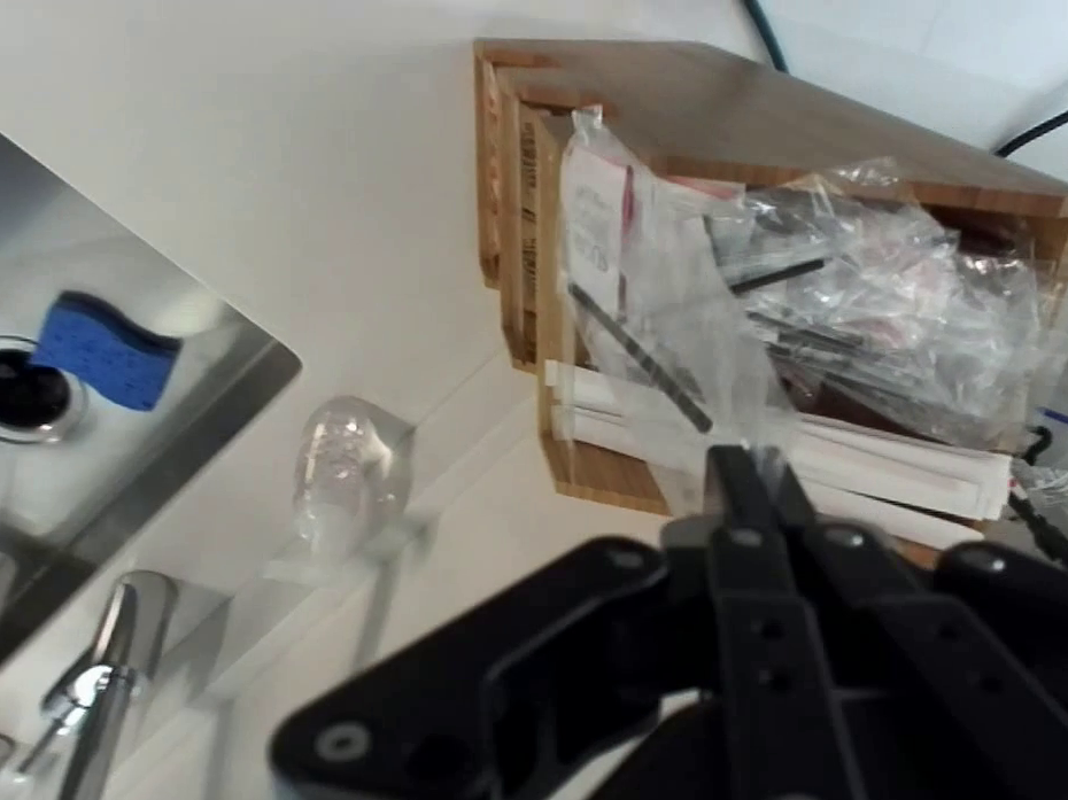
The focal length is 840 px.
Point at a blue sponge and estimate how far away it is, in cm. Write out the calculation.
Pixel: (97, 346)
Edges: (89, 385), (123, 315)
Span in pixels = √((123 - 89)² + (385 - 315)²) = 78 px
Actual span ≈ 7.6 cm
Distance from the camera = focal length × actual span / span in pixels = 840 × 7.6 / 78 = 81.8 cm
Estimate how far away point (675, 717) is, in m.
0.093
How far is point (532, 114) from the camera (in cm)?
45.4
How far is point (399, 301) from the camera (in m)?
0.687
